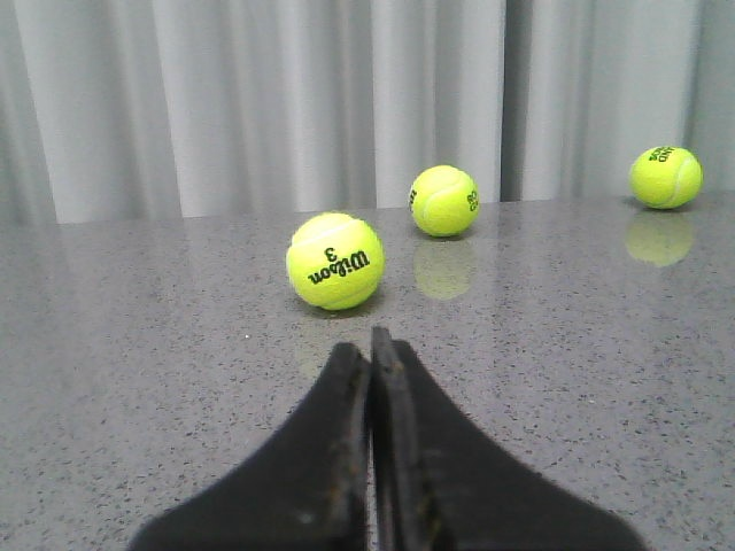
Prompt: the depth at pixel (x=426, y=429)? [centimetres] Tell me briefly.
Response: I'd say 8.1 centimeters.

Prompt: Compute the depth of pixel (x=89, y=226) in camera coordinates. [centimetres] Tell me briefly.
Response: 65.4 centimeters, roughly.

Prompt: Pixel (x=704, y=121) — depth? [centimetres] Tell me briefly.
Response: 68.0 centimeters, roughly.

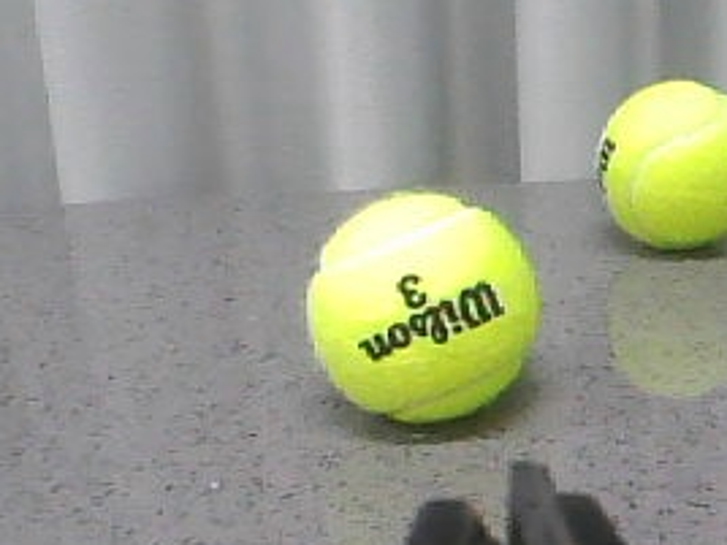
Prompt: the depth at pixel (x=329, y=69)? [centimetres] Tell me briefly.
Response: I'd say 65.8 centimeters.

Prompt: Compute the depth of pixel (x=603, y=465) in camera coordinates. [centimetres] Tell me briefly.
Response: 36.1 centimeters, roughly.

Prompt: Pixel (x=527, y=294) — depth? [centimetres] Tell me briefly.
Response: 38.2 centimeters, roughly.

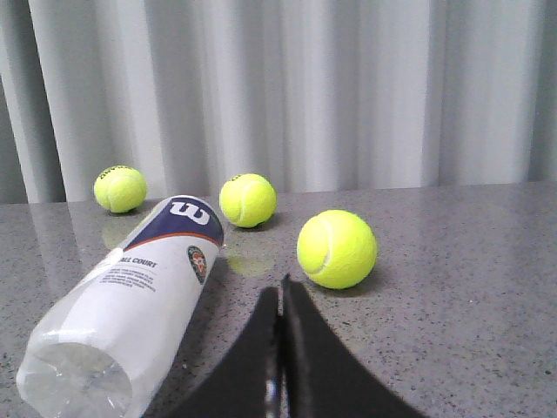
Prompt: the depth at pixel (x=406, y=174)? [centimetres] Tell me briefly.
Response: I'd say 67.1 centimeters.

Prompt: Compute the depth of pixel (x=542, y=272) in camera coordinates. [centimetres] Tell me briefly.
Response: 37.6 centimeters, roughly.

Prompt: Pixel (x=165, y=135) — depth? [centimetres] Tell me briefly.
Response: 64.4 centimeters, roughly.

